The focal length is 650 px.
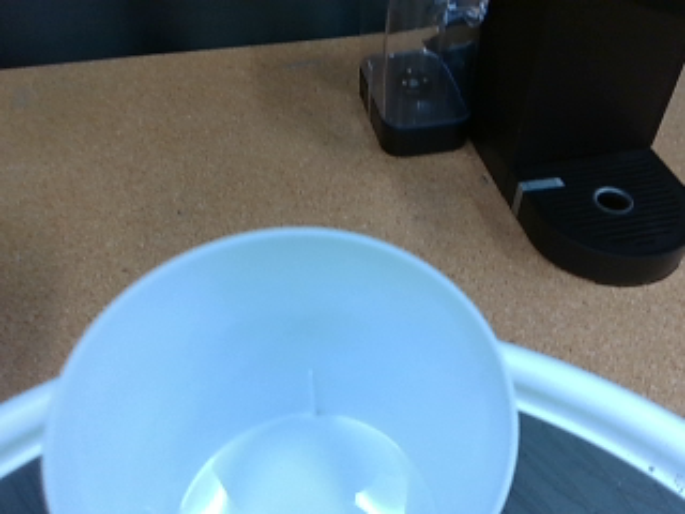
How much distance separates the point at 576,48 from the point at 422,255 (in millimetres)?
173

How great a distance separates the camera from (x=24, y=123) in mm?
587

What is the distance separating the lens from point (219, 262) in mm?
126

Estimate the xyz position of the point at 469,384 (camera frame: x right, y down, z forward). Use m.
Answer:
(0.022, 0.024, 0.121)

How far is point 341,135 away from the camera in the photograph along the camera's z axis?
57.8 centimetres

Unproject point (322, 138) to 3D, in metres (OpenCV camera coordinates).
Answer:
(-0.027, -0.104, 0.575)

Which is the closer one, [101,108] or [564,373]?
[564,373]

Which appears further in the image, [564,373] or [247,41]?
[247,41]

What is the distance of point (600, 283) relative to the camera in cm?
45.8

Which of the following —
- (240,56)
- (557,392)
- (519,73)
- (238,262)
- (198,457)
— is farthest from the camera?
(240,56)

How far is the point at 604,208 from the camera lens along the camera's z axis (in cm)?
47.1

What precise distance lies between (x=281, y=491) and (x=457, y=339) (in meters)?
0.064

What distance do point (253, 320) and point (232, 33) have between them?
1.967 feet

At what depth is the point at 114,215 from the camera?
50.5 cm

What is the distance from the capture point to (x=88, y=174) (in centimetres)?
53.9

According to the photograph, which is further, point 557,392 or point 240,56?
point 240,56

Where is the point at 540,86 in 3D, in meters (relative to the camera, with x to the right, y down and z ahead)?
(0.129, -0.116, 0.452)

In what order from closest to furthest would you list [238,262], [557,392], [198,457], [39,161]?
1. [238,262]
2. [198,457]
3. [557,392]
4. [39,161]

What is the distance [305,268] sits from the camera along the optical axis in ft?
0.433

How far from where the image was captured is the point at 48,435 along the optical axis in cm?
10.1

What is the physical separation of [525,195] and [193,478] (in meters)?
0.382

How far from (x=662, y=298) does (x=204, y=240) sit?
32.6 cm
